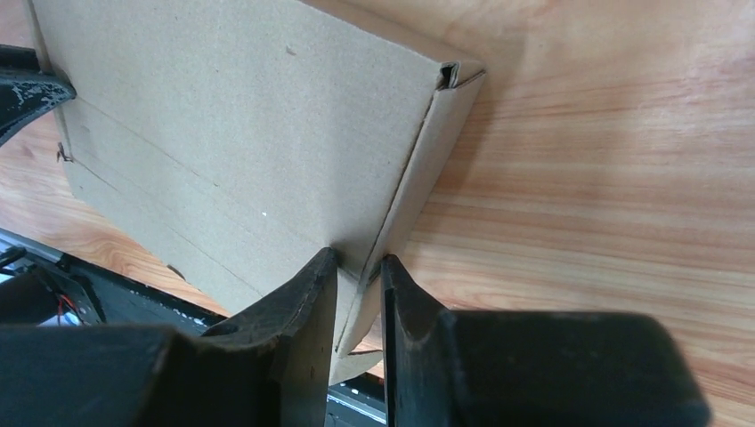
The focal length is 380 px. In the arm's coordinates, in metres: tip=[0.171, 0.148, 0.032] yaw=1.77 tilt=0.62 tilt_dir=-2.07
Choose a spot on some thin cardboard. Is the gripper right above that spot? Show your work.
Thin cardboard: pixel (260, 124)
Where the gripper would land: (358, 257)
Gap right in the image ≈ -0.037 m
Gap up in the image ≈ 0.050 m
Image right, in the arm's axes = (cos(yaw), sin(yaw)) = (cos(1.77), sin(1.77)) = (-0.198, 0.980)
Image up, in the arm's axes = (-sin(yaw), cos(yaw)) = (-0.980, -0.198)
Move = gap right × image right + gap up × image up = -0.037 × (-0.198, 0.980) + 0.050 × (-0.980, -0.198) = (-0.042, -0.046) m
Target = tip + move = (0.171, 0.148) + (-0.042, -0.046) = (0.129, 0.102) m
Length of the move = √((-0.042)² + (-0.046)²) = 0.062 m
Lined up (within 0.02 m)? 0.062 ≥ 0.02, so no
